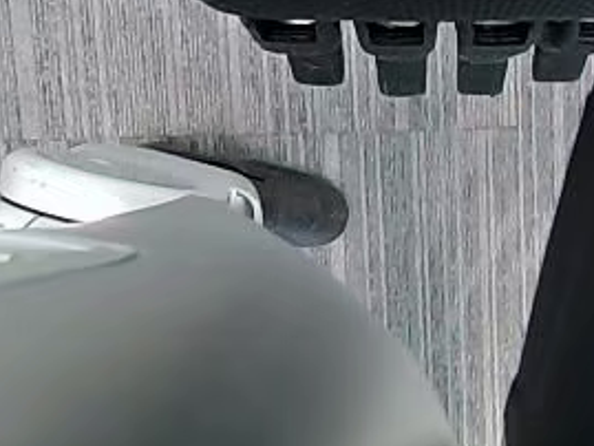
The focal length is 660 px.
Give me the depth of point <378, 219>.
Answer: 64.0 cm
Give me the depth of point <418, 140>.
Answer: 63.5 cm
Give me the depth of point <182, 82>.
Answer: 60.5 cm
